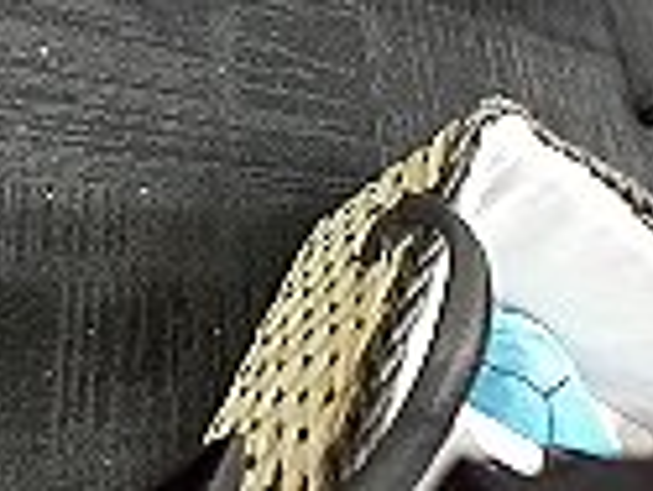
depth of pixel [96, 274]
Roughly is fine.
~285 millimetres
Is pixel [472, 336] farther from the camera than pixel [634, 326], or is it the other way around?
Pixel [634, 326]
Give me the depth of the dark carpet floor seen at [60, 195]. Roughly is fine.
~290 millimetres
